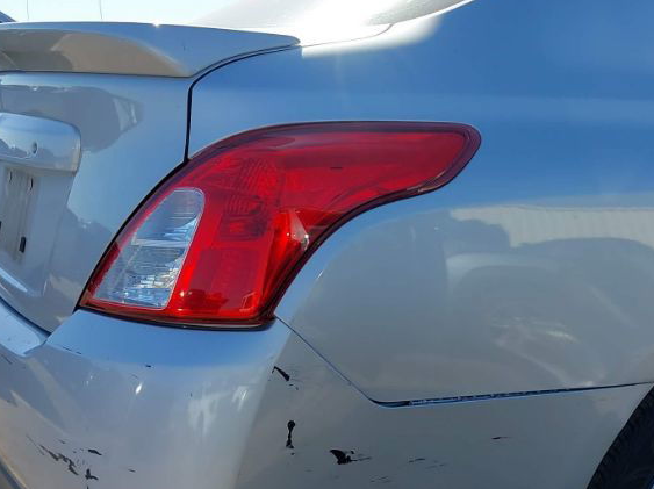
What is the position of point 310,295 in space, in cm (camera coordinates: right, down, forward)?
(-2, 7, 156)

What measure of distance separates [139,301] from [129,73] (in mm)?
387

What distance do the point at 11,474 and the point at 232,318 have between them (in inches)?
24.9

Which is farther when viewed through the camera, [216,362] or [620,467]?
[620,467]

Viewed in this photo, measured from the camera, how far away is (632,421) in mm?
1848

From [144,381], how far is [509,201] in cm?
61

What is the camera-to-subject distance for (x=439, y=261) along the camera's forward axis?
5.35ft

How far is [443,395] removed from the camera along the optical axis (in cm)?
165

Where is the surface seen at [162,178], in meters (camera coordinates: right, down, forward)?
(-0.25, -0.10, 1.70)

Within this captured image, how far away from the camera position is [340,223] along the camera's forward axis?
1.60 meters

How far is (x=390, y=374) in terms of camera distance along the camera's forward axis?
161 cm

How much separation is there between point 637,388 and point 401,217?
528mm

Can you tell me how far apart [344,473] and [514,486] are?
30 centimetres

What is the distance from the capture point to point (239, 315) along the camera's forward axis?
5.19 feet

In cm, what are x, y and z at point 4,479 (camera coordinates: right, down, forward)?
(-57, 42, 199)

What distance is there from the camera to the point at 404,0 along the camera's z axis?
1990mm

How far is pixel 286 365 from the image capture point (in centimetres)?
155

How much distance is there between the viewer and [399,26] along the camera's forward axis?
184cm

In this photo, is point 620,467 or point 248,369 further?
point 620,467

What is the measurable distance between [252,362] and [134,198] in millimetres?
364
